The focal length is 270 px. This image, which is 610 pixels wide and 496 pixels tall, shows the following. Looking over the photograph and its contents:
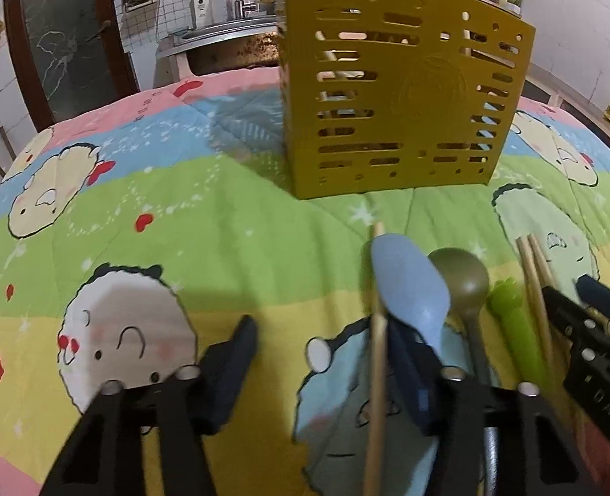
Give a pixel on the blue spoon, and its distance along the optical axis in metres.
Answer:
[410,288], 0.109 metres

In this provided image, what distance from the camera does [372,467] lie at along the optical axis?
76mm

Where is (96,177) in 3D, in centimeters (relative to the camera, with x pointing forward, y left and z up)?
(18.6, 18.5, 6.2)

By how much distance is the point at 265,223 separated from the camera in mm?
152

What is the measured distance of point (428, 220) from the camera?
0.495 ft

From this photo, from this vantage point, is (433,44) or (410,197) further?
(410,197)

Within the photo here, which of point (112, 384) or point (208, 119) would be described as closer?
point (112, 384)

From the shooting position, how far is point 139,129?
0.228 meters

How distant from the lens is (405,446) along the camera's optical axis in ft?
0.272

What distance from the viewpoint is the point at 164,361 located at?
107 mm

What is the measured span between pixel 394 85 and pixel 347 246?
0.088m

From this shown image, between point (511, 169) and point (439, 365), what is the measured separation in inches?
8.03

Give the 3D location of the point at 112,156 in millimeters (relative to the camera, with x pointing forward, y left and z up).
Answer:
(203, 183, 87)

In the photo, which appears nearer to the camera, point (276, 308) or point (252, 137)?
point (276, 308)

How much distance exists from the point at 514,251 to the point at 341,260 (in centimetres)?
11.1

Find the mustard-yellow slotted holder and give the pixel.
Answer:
(401, 103)

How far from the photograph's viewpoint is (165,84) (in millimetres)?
1101

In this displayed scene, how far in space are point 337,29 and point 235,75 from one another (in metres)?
0.252

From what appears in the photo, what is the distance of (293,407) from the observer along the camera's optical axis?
9.6cm

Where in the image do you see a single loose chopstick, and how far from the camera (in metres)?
[377, 392], 0.095 metres

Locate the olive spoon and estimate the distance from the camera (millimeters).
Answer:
(464, 281), 122 millimeters
